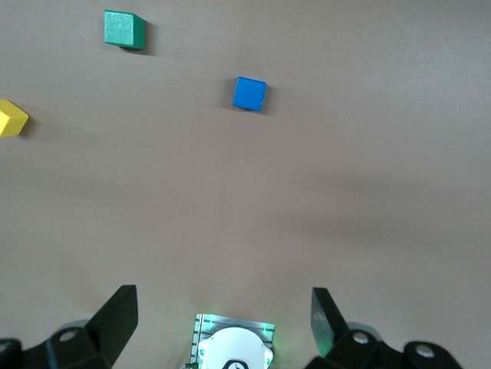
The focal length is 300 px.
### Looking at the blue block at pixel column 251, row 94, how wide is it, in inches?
2.1 in

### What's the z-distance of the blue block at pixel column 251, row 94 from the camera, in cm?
50.8 cm

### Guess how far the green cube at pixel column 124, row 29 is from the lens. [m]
0.477 m

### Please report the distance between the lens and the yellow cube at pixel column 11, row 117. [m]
0.535 m

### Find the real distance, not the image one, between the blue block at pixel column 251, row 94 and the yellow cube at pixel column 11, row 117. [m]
0.437 m

